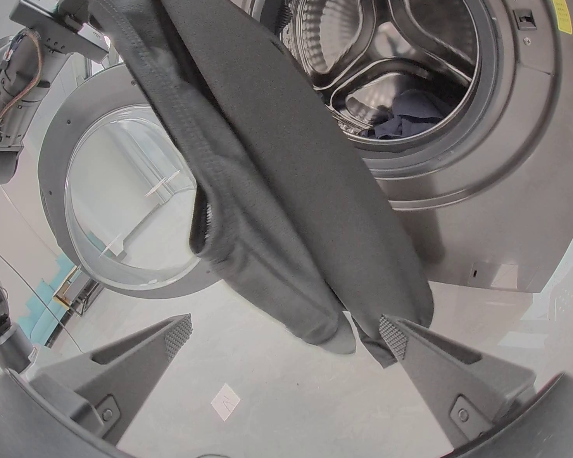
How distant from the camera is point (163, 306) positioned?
2.897 ft

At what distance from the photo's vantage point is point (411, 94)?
0.310 meters

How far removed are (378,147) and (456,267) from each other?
0.270 m

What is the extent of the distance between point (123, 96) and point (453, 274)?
663mm

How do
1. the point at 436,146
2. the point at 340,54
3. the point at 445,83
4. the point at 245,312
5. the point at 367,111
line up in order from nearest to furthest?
1. the point at 436,146
2. the point at 445,83
3. the point at 340,54
4. the point at 367,111
5. the point at 245,312

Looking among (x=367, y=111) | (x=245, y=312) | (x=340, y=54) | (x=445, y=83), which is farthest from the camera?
(x=245, y=312)

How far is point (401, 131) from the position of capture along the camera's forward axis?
31.3 cm

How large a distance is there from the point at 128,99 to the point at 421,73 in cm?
57.2

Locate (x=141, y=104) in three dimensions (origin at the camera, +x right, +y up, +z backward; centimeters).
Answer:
(-22.1, 18.9, -23.0)

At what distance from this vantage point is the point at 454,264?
0.313 meters

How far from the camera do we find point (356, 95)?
462mm

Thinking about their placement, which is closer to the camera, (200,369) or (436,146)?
(436,146)

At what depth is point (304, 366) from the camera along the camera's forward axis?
1.354 feet

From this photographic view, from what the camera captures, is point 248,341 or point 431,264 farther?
point 248,341

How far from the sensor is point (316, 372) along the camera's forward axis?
0.390 meters

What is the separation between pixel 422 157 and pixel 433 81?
284 millimetres

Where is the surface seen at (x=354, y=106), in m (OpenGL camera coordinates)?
(0.194, 0.342, -0.492)

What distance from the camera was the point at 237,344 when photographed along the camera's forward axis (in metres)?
0.543

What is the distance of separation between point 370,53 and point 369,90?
100 mm

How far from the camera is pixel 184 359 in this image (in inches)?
22.89

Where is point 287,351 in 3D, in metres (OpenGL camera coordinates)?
(0.004, -0.305, -0.461)

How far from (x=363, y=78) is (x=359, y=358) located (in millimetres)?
652
